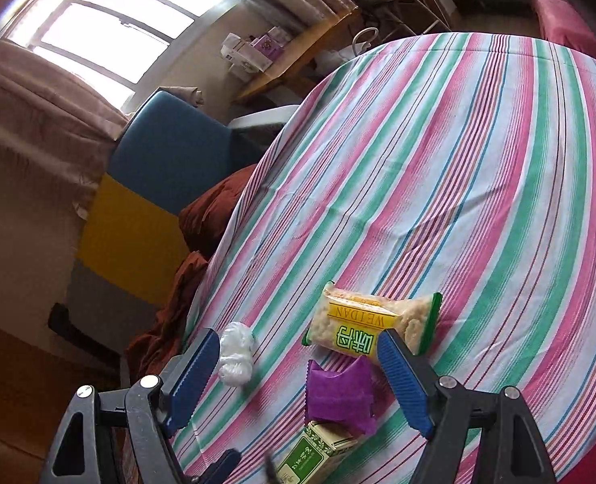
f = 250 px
(1) What's the camera depth reading for the green box, in cm? Return JSON.
Solution: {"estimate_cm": 12.2}
(2) Where in the image do you see a snack bag, and how far from the camera (in cm)? Return JSON.
Solution: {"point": [369, 324], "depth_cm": 15.6}
(3) Give me the depth of the surface at (x=299, y=369). (in cm) Return JSON.
Solution: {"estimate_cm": 20.5}
(4) Where along the depth axis is the purple packet, counting from the camera, in cm? Return JSON.
Solution: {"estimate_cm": 14.2}
